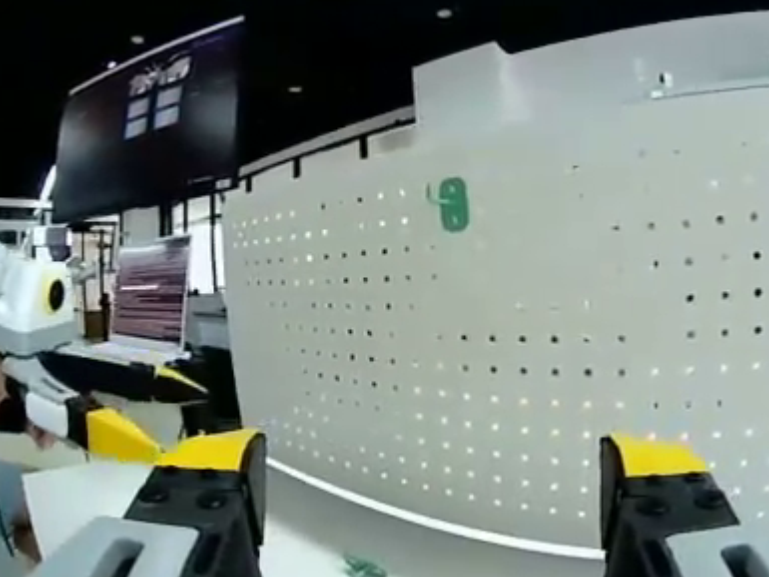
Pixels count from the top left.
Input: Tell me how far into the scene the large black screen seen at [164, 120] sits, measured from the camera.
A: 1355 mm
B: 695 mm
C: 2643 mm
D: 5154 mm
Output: B
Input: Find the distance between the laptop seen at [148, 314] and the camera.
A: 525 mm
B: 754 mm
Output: B
